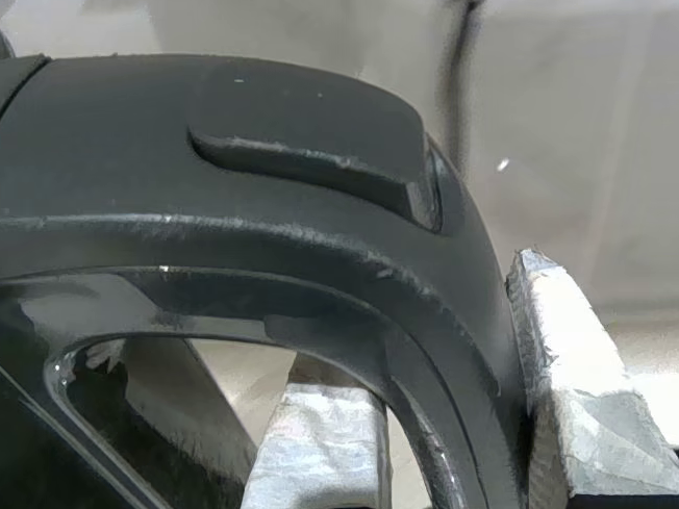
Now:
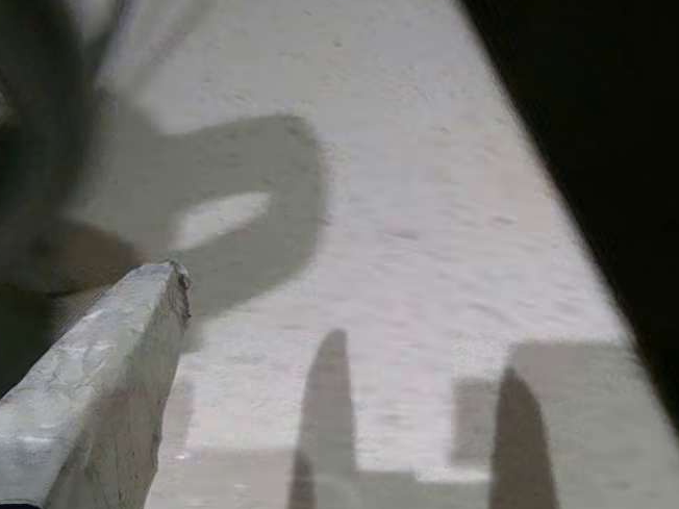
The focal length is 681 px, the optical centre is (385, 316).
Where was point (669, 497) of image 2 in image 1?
out of view
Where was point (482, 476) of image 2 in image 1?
out of view
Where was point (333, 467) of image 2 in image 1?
out of view
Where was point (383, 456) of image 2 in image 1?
out of view
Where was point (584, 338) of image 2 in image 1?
out of view
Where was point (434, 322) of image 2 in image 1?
out of view
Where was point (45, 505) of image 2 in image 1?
on the gripper
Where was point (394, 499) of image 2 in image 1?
out of view
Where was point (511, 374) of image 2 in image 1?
out of view
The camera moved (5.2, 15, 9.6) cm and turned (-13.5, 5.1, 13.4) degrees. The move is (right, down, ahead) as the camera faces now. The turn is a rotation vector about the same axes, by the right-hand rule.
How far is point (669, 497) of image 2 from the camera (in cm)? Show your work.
Match in image 1: out of view, so can't triangulate
Estimated depth ≈ 19.4 cm
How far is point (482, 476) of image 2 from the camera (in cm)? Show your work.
Match in image 1: out of view, so can't triangulate
Estimated depth ≈ 20.5 cm
